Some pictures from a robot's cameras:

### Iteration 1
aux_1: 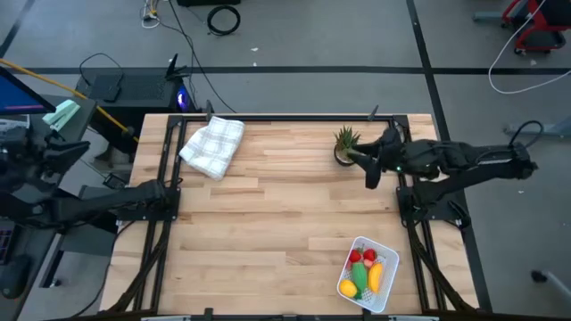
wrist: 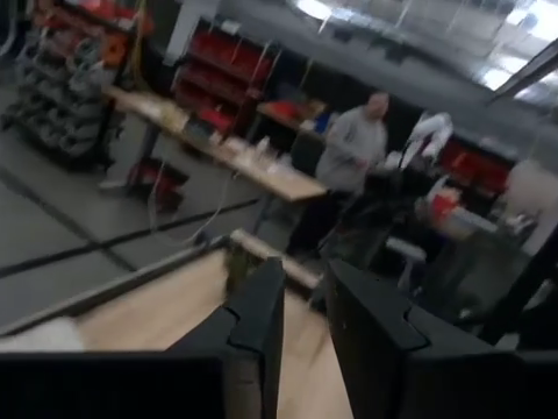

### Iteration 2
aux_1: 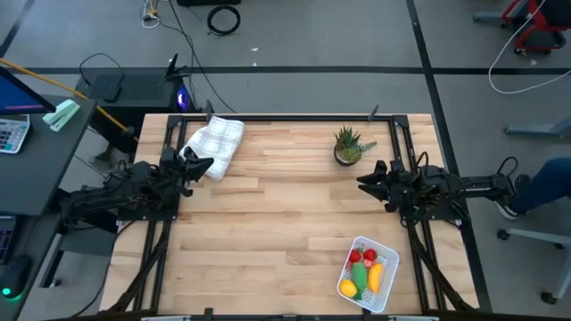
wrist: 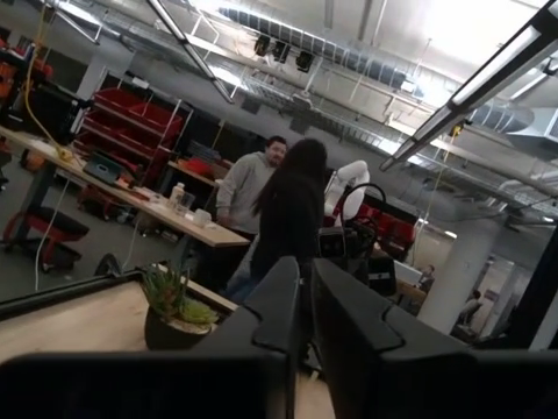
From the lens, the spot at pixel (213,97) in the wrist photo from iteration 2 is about 5.01 metres away.
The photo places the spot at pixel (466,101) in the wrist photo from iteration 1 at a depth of 4.57 metres.
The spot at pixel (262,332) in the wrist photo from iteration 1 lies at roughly 0.06 metres from the camera.
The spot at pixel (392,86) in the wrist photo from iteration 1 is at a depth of 4.77 metres.
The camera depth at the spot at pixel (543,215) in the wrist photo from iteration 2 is 4.55 metres.
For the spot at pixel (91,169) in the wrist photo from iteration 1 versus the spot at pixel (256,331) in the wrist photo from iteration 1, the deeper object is the spot at pixel (91,169) in the wrist photo from iteration 1.
